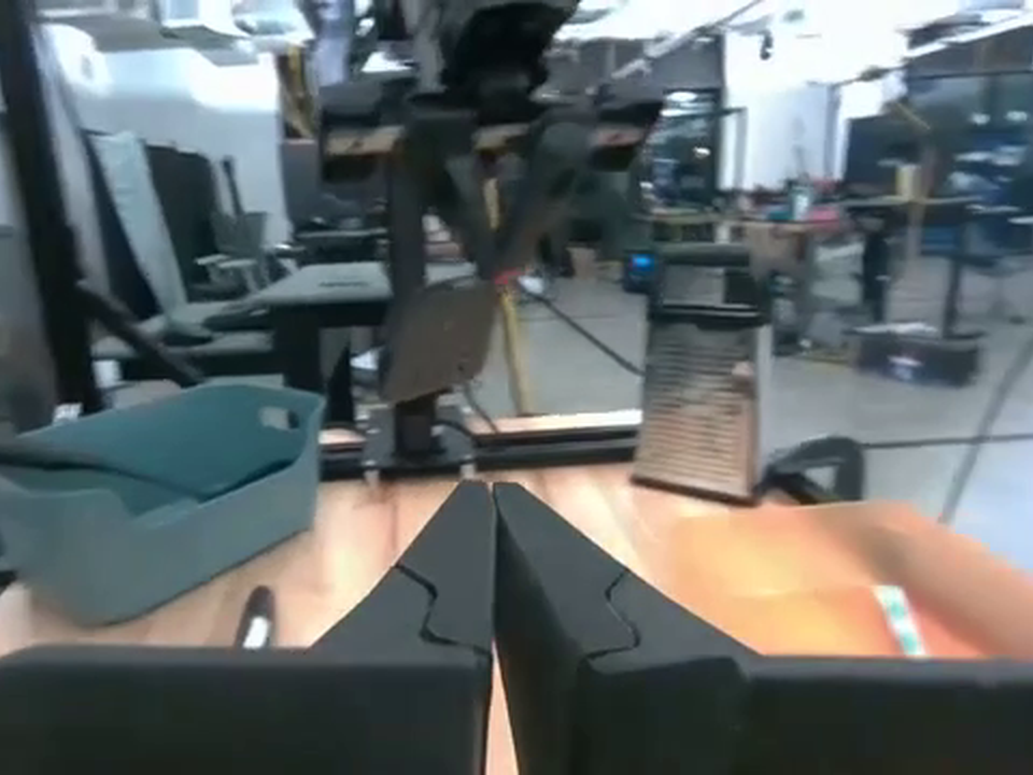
What's the depth of the metal grater in this frame? -> The depth is 0.692 m.
Does the metal grater surpass 0.057 m in width? (yes/no) -> yes
How long is the metal grater, as best you can tell? -> 0.239 m end to end.
